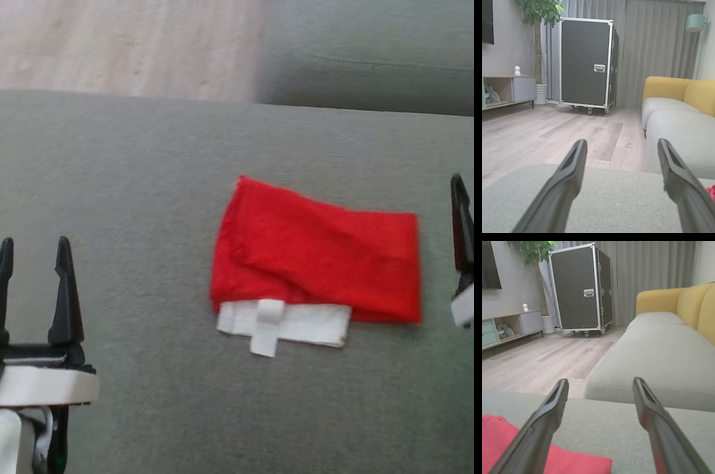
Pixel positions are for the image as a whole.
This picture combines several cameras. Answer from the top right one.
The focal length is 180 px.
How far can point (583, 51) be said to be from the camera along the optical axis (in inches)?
101.40

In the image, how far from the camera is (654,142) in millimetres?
964

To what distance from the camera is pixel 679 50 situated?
3337 mm

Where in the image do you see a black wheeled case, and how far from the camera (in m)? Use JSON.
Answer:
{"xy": [585, 61], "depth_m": 2.598}

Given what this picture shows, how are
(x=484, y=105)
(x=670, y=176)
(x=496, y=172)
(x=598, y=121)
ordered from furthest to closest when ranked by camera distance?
(x=598, y=121), (x=484, y=105), (x=496, y=172), (x=670, y=176)

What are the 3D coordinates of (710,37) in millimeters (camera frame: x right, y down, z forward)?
(1743, -1235, 2692)

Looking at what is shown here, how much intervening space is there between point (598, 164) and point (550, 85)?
2983 mm

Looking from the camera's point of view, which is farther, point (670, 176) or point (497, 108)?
point (497, 108)

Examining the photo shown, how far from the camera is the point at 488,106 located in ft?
7.05

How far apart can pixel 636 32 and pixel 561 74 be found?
1751mm

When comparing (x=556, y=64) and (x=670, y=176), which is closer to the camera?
(x=670, y=176)

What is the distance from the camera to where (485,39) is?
2316mm

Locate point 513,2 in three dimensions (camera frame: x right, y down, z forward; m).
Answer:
(-1.225, -1.652, 2.858)

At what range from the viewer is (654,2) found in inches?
130.08

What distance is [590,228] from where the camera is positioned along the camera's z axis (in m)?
0.26

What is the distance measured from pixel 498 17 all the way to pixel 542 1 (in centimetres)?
65.2

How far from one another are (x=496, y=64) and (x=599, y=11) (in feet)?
6.76

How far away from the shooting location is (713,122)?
3.754 feet
